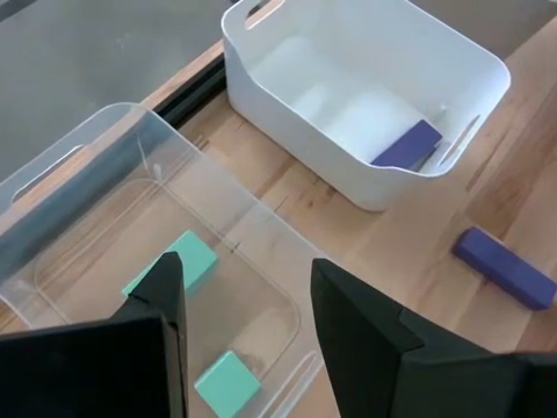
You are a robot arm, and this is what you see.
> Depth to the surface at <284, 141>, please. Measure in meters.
roughly 0.321 meters
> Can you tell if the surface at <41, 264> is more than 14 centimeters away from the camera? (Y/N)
Y
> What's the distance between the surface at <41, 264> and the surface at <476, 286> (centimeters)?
roughly 33.5 centimeters
